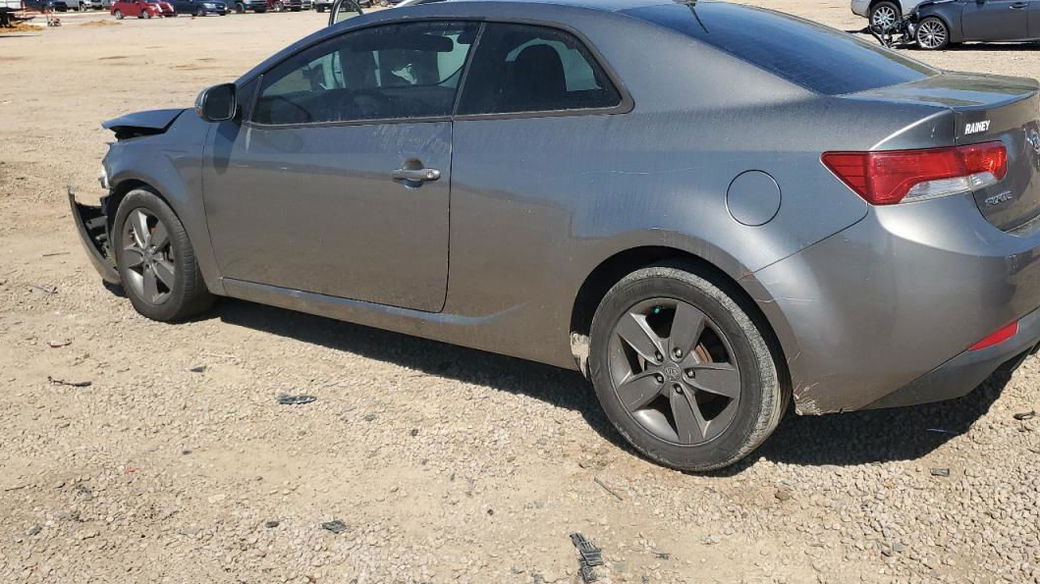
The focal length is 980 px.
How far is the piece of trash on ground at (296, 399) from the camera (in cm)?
415.2
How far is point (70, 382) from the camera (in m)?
4.381
